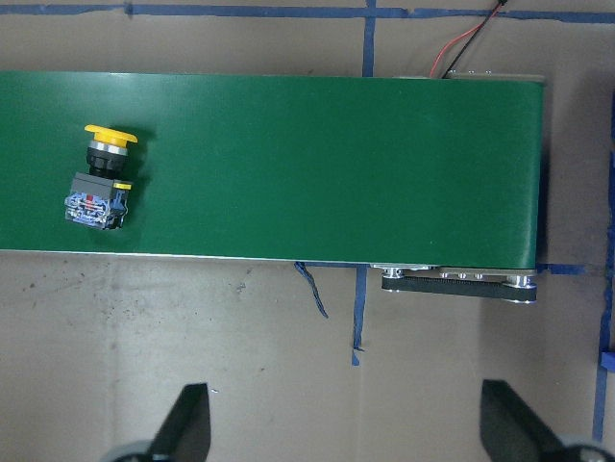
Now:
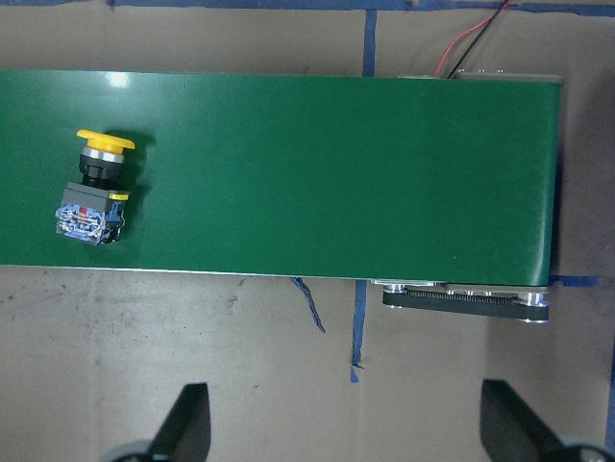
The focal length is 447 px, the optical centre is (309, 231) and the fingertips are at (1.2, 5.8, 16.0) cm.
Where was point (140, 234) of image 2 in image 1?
[142, 221]
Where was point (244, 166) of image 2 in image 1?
[238, 159]
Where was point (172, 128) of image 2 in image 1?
[171, 124]
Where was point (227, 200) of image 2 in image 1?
[223, 190]
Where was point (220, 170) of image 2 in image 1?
[216, 163]
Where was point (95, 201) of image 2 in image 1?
[101, 189]
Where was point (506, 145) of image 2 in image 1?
[495, 139]
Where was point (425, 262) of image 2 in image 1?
[419, 246]
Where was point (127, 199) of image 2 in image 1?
[130, 189]
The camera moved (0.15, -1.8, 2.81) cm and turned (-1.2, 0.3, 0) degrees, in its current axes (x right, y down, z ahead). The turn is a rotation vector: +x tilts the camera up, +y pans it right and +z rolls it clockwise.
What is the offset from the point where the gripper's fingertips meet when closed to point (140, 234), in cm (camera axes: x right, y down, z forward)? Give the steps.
In image 1: (142, 221)
Lens distortion: small
Corrected for the turn = (142, 221) rotated by (1.2, -0.3, 0) degrees = (139, 212)
Disparity in y = 212 - 234 = -22 px
Pixels from centre = 212 - 231 = -19 px
Depth = (focal length × move down - pixels from centre × move ahead) / disparity = (447 × (-1.8) - (-19) × 2.81) / (-22) = (-804.6 - (-53.39)) / (-22) = -751.21 / (-22) = 34.1 cm
Right of the camera = (x - centre x) × depth / focal length = (140 - 309) × 34.1 / 447 = -12.9 cm
Down from the camera = (y - centre y) × depth / focal length = (234 - 231) × 34.1 / 447 = 0.2 cm
Offset = (right, down, depth) - fingertips = (-12.9, 0.2, 34.1) - (1.2, 5.8, 16.0) = (-14.1, -5.6, 18.1) cm
Would closing now pinch that exact spot? no
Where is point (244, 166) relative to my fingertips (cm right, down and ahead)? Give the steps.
In image 1: (238, 159)
Lens distortion: small
Corrected for the turn = (238, 159) rotated by (1.2, -0.3, 0) degrees = (235, 149)
Disparity in y = 149 - 166 = -17 px
Pixels from centre = 149 - 231 = -82 px
Depth = (focal length × move down - pixels from centre × move ahead) / disparity = (447 × (-1.8) - (-82) × 2.81) / (-17) = (-804.6 - (-230.42)) / (-17) = -574.18 / (-17) = 33.8 cm
Right of the camera = (x - centre x) × depth / focal length = (244 - 309) × 33.8 / 447 = -4.9 cm
Down from the camera = (y - centre y) × depth / focal length = (166 - 231) × 33.8 / 447 = -4.9 cm
Offset = (right, down, depth) - fingertips = (-4.9, -4.9, 33.8) - (1.2, 5.8, 16.0) = (-6.1, -10.7, 17.8) cm
Would closing now pinch that exact spot? no
